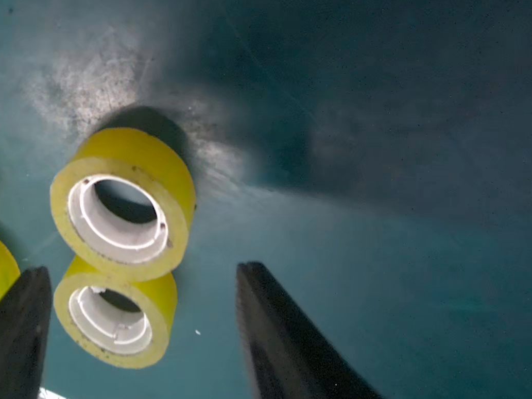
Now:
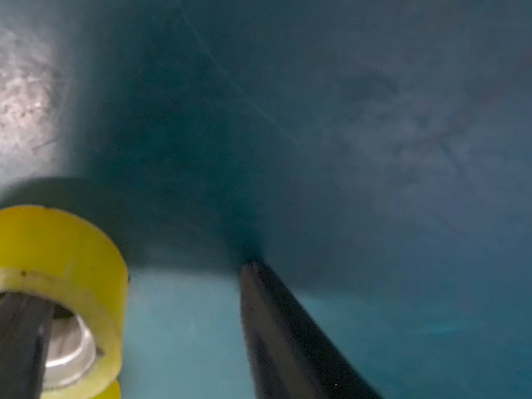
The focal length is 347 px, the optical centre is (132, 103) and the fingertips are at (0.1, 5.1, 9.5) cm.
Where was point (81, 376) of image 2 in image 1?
[149, 259]
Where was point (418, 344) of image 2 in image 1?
[437, 318]
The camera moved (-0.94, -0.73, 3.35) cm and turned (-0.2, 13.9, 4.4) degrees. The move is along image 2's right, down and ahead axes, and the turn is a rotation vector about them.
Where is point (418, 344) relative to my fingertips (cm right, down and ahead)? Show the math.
Match in image 1: (437, 318)
Lens distortion: small
Corrected for the turn = (437, 318) rotated by (0.2, -13.9, -4.4) degrees = (324, 265)
Disparity in x = 324 - 418 = -94 px
Pixels from centre = 324 - 132 = 192 px
Depth = (focal length * move right - pixels from centre * move ahead) / disparity = (347 * (-0.94) - 192 * 3.35) / (-94) = (-326.18 - 643.2) / (-94) = -969.38 / (-94) = 10.3 cm
Right of the camera ~ 8.5 cm
Down from the camera ~ 6.7 cm
From the fingertips = (right, down, depth) - fingertips = (8.5, 6.7, 10.3) - (0.1, 5.1, 9.5) = (8.4, 1.6, 0.8) cm
Between the fingers? no
